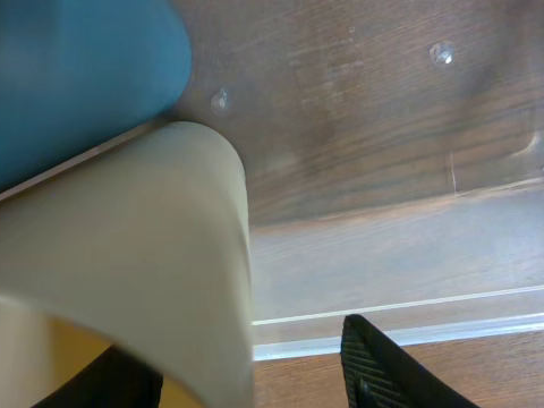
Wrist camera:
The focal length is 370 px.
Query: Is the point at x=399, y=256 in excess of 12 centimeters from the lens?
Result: Yes
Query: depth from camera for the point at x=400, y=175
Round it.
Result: 22 centimeters
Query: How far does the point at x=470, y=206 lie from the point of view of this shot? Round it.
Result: 22 centimeters
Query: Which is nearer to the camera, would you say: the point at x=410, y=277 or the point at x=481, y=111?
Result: The point at x=481, y=111
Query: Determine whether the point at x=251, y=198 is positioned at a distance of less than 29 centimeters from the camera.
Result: Yes
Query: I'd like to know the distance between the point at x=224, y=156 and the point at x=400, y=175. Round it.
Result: 10 centimeters
